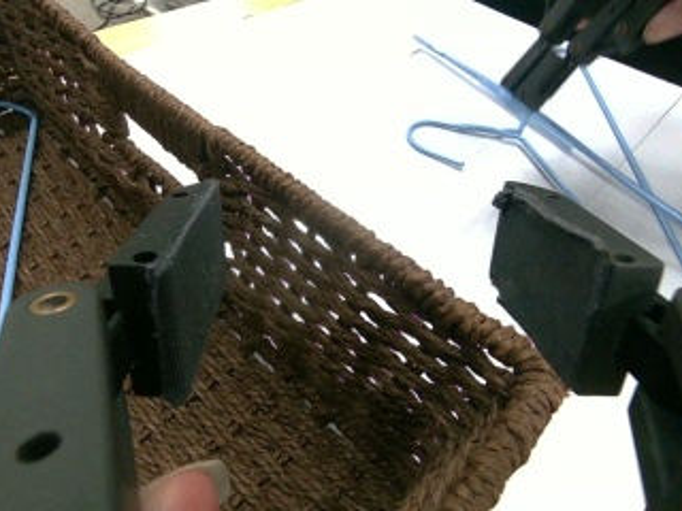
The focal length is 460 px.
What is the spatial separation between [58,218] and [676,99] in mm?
585

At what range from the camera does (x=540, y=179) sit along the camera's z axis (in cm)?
37.3

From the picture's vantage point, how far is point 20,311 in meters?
0.069

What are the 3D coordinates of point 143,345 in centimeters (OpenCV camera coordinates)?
(-3.3, 1.5, 7.7)

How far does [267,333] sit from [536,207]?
0.151 meters

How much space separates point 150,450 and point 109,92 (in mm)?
170

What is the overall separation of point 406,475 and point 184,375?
0.478ft

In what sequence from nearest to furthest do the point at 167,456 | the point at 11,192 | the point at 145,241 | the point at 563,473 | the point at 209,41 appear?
the point at 145,241 → the point at 167,456 → the point at 563,473 → the point at 11,192 → the point at 209,41

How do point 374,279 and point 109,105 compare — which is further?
point 109,105

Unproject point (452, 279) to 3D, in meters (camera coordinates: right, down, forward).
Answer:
(0.071, 0.016, 0.295)

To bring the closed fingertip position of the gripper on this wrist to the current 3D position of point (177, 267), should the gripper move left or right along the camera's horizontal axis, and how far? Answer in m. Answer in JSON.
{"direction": "left", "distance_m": 0.030}

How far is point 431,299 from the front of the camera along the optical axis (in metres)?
0.135

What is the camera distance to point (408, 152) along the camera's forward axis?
1.231 ft

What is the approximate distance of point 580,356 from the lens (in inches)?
3.31

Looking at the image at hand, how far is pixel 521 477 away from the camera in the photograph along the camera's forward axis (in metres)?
0.219

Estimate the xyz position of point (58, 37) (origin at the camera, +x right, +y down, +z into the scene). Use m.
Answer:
(-0.147, -0.114, 0.236)

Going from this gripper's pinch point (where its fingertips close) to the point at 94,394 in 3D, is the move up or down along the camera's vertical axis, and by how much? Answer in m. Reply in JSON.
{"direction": "down", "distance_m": 0.021}

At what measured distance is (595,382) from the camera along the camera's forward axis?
0.280 ft

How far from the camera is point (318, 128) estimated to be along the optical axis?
0.381 m

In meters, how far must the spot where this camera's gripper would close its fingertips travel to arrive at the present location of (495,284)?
0.040

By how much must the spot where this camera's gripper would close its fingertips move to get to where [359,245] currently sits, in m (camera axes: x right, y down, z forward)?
(0.004, 0.002, 0.039)

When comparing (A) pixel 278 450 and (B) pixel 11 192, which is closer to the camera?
(A) pixel 278 450

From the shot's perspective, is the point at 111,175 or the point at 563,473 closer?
the point at 563,473

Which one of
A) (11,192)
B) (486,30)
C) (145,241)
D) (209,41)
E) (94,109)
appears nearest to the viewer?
(145,241)

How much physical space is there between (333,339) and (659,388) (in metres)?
0.119

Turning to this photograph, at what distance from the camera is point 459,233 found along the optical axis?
0.323m

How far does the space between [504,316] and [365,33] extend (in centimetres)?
37.0
